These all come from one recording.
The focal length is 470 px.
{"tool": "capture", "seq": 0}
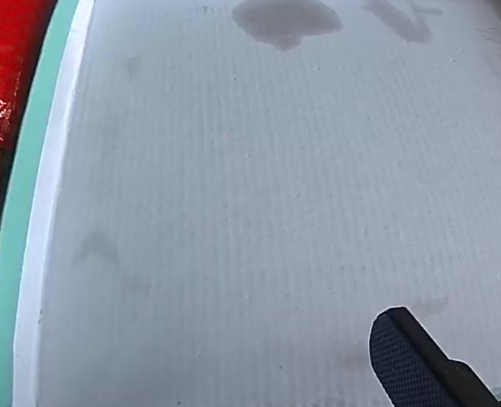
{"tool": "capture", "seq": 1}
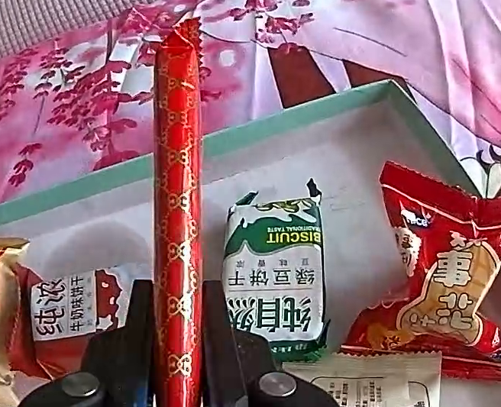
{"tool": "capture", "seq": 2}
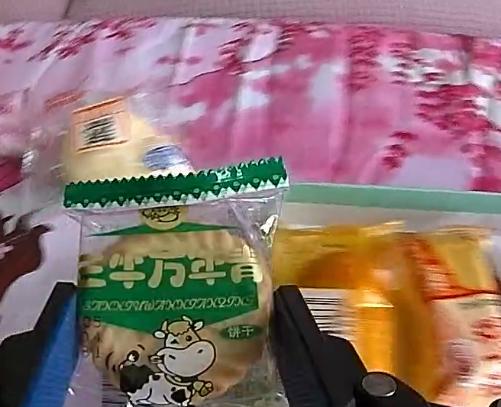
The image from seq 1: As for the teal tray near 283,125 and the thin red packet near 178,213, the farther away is the teal tray.
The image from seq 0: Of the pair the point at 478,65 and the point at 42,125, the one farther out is the point at 478,65.
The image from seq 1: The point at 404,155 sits 0.235 m from the camera.
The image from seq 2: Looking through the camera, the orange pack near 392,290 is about 0.181 m away.
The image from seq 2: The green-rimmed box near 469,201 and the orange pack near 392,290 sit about 0.077 m from each other.
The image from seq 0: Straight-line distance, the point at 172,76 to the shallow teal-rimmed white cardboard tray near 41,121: 0.068 m.
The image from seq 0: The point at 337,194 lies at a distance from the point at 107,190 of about 0.093 m.
